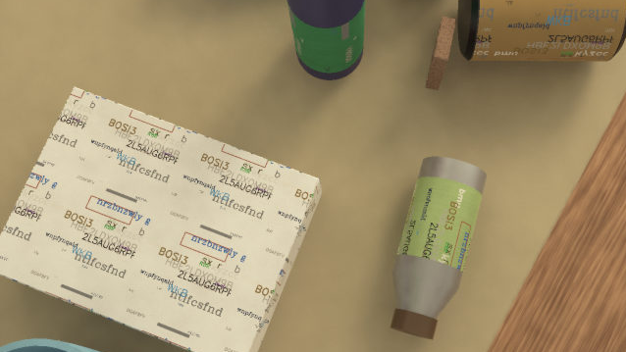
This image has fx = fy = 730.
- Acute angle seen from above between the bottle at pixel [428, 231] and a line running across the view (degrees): 73
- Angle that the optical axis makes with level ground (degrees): 75
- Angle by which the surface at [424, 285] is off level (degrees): 24
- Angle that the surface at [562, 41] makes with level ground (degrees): 63
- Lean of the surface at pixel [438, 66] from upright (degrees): 0
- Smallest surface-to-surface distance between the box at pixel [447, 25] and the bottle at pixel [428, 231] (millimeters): 63
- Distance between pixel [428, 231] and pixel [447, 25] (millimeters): 145
